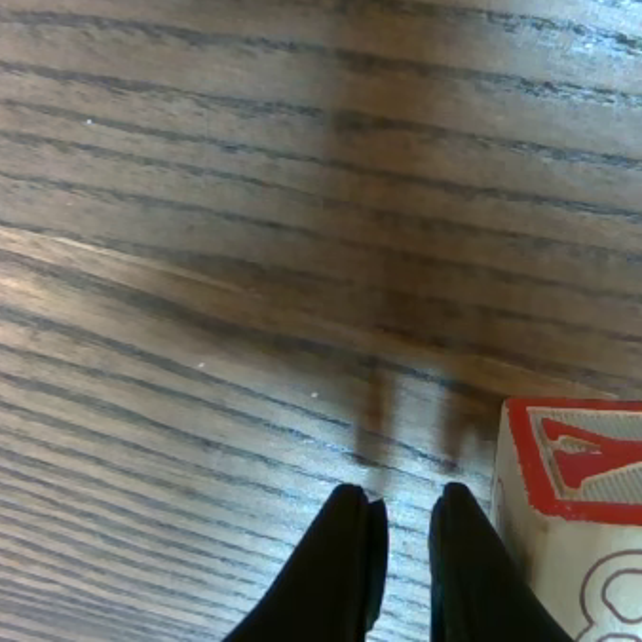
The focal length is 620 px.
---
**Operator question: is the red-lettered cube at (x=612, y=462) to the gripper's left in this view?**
no

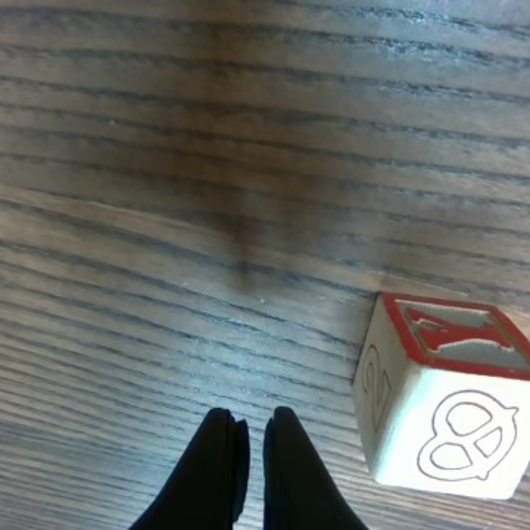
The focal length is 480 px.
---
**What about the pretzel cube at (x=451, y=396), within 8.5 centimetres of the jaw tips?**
yes

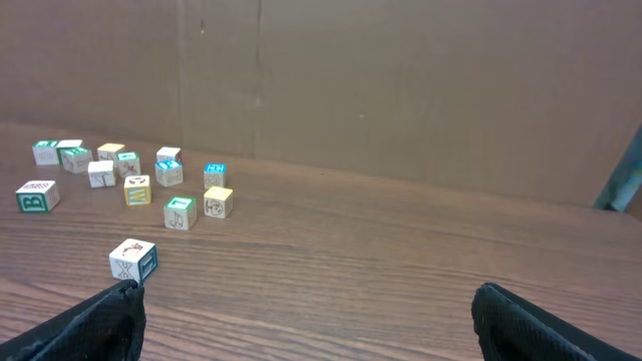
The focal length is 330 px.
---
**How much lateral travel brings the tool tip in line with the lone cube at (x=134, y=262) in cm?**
left by 17.9 centimetres

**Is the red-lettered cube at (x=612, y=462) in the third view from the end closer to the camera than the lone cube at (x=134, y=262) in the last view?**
yes

